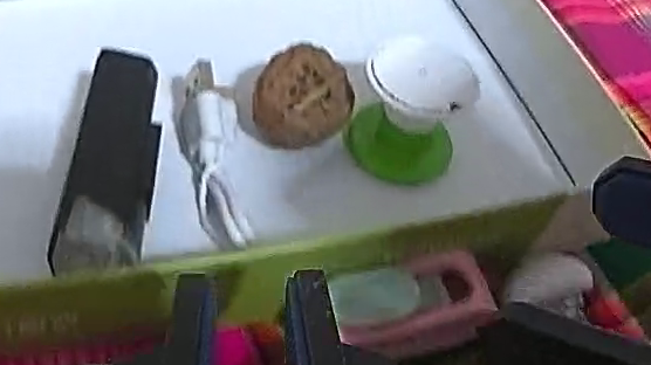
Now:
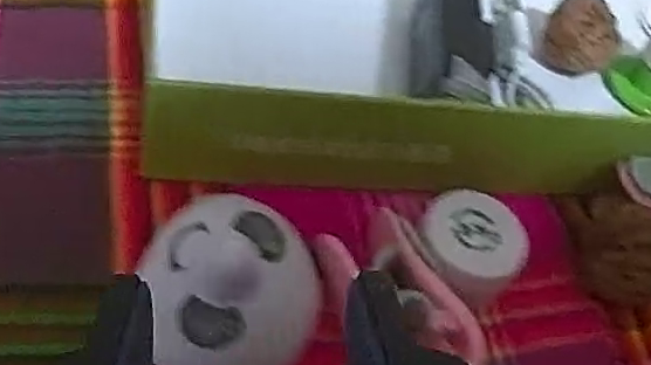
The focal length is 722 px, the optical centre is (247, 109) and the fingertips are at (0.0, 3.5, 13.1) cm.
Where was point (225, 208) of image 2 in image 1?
out of view
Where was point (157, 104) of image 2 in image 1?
out of view
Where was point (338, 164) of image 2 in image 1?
out of view
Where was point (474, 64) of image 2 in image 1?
[110, 205]
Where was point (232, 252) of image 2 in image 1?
out of view
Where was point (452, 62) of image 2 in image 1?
[74, 211]
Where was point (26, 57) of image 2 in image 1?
out of view
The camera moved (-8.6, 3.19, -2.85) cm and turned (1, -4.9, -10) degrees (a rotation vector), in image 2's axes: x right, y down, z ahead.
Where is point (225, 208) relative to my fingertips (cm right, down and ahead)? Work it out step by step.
Same point in image 1: out of view, so can't triangulate
Estimated depth ≈ 15.8 cm
Right of the camera = (x − centre x) × depth ÷ focal length = (225 − 247) × 15.8 ÷ 722 = -0.5 cm
Down from the camera = (y − centre y) × depth ÷ focal length = (208 − 109) × 15.8 ÷ 722 = 2.2 cm
From the fingertips = (right, down, depth) − fingertips = (-0.5, 2.2, 15.8) − (0.0, 3.5, 13.1) = (-0.5, -1.3, 2.7) cm
Between the fingers? no
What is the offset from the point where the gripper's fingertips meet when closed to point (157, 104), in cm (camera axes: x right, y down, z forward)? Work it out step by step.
Same point in image 1: out of view, so can't triangulate
Estimated depth ≈ 16.5 cm
Right of the camera = (x − centre x) × depth ÷ focal length = (157 − 247) × 16.5 ÷ 722 = -2.1 cm
Down from the camera = (y − centre y) × depth ÷ focal length = (104 − 109) × 16.5 ÷ 722 = -0.1 cm
From the fingertips = (right, down, depth) − fingertips = (-2.1, -0.1, 16.5) − (0.0, 3.5, 13.1) = (-2.1, -3.6, 3.4) cm
Between the fingers? no
